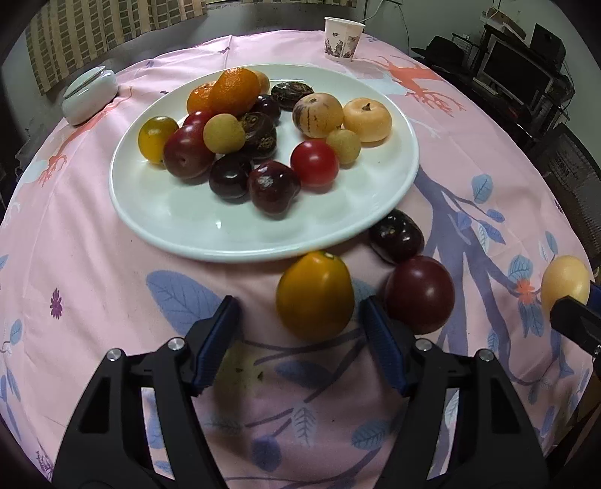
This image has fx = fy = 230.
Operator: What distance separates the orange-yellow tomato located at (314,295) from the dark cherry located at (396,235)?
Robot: ~60 mm
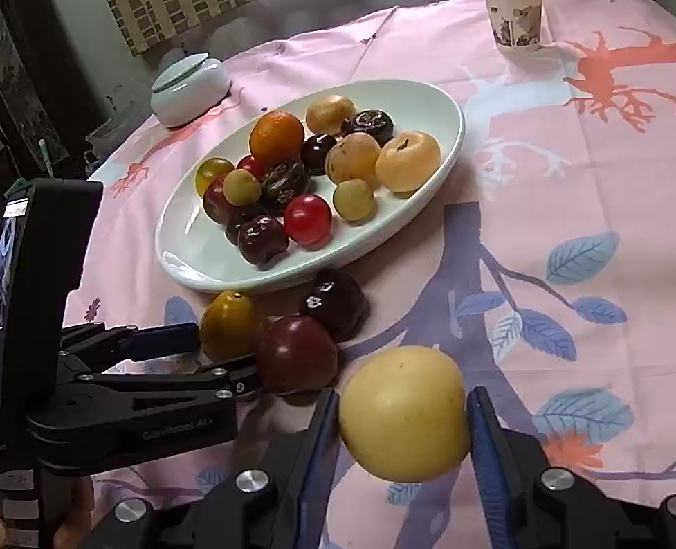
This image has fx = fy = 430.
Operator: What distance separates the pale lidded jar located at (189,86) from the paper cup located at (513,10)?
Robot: ~475 mm
